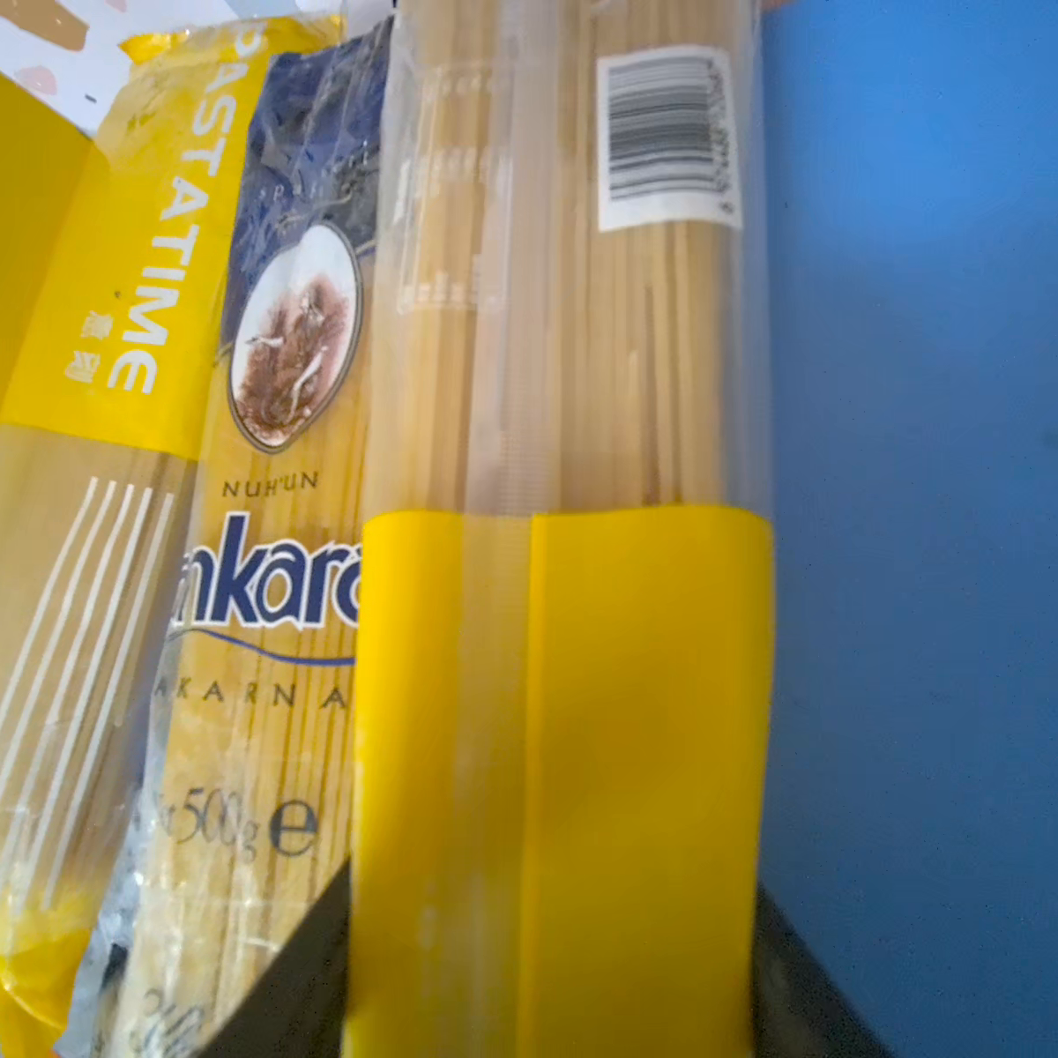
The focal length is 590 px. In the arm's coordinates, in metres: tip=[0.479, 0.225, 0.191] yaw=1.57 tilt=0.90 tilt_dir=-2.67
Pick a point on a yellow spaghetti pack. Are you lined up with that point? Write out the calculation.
Yellow spaghetti pack: at (0, 831)
Going straight down, the gripper lands at: (536, 864)
Gap right in the image ≈ -0.152 m
Gap up in the image ≈ -0.004 m
Image right, in the arm's axes = (cos(yaw), sin(yaw)) = (cos(1.57), sin(1.57)) = (0.001, 1.000)
Image up, in the arm's axes = (-sin(yaw), cos(yaw)) = (-1.000, 0.001)
Move = gap right × image right + gap up × image up = -0.152 × (0.001, 1.000) + (-0.004) × (-1.000, 0.001) = (0.004, -0.152) m
New position = tip + move = (0.479, 0.225) + (0.004, -0.152) = (0.483, 0.073) m
Length of the move = √(0.004² + (-0.152)²) = 0.152 m
Lined up (within 0.02 m)? 0.152 ≥ 0.02, so no
